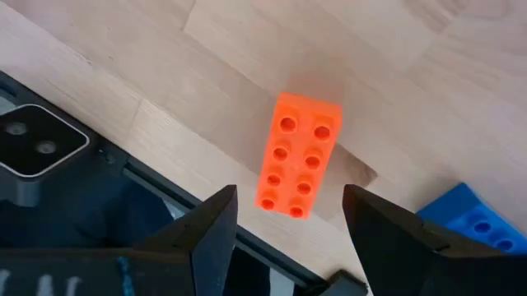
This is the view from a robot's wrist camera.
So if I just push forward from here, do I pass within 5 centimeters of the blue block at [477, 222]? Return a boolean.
False
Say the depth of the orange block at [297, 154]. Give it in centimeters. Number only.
13.8
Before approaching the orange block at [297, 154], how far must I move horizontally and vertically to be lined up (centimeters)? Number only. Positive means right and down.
[0.6, -0.4]
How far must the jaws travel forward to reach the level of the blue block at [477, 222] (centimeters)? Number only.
1.8
